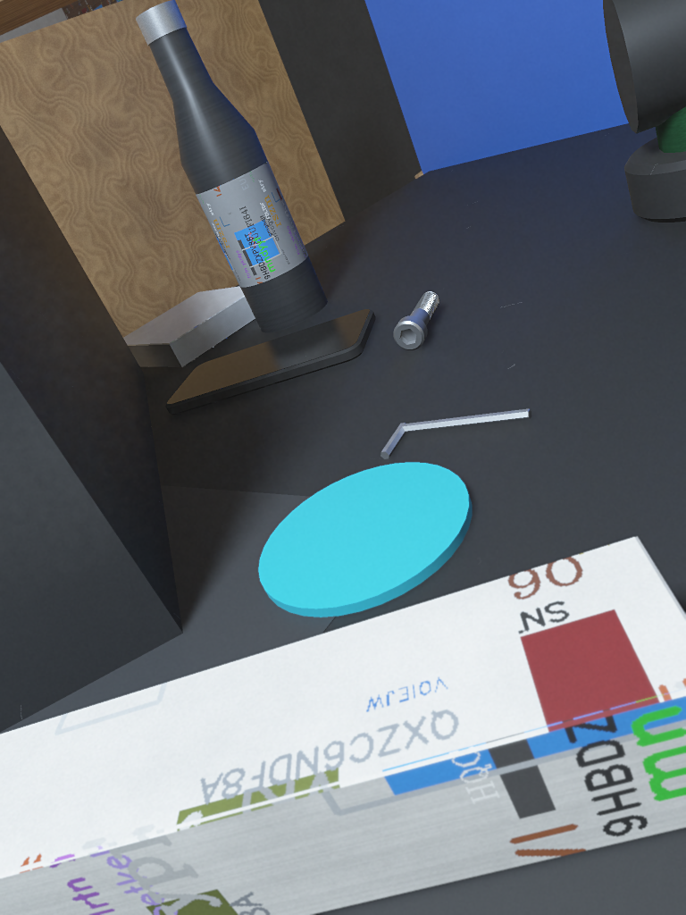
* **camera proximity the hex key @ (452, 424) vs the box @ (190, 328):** hex key
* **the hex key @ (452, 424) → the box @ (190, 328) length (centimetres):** 33.9
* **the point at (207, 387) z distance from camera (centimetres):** 49.1
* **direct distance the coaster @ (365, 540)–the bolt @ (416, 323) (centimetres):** 18.4
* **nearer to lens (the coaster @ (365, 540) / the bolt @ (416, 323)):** coaster
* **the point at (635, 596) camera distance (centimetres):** 14.8
